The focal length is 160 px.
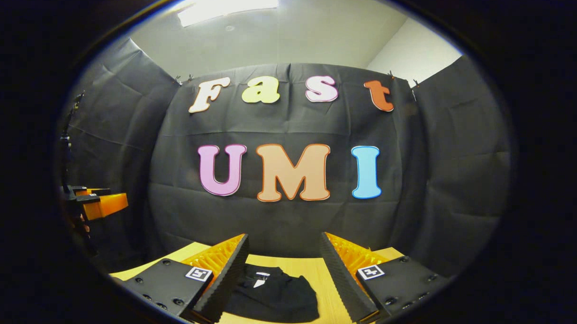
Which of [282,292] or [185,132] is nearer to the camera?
[282,292]

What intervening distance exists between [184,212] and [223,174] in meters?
0.36

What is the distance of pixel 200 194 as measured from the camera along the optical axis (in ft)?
2.30

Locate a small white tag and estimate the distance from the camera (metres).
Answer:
(261, 281), 0.397 metres

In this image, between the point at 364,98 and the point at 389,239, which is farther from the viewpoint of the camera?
the point at 364,98

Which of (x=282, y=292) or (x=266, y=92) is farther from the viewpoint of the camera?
(x=266, y=92)

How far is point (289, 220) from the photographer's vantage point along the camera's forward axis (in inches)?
26.07

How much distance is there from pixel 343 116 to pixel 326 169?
1.058 ft

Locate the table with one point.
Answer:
(327, 305)

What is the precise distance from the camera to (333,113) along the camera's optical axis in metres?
0.74

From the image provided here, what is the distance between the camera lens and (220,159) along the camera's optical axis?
2.392ft

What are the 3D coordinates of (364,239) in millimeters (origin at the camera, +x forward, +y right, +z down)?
(623, 388, 422)

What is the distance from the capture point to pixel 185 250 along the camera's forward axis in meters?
0.53

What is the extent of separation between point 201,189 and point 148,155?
0.48 m

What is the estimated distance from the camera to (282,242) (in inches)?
25.36

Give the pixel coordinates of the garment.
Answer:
[280,299]

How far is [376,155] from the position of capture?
2.276ft

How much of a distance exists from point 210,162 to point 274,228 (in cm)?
48.9

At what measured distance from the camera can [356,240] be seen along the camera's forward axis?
24.57 inches

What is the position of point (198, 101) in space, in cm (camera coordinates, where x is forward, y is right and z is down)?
(80.4, -55.8, -45.7)
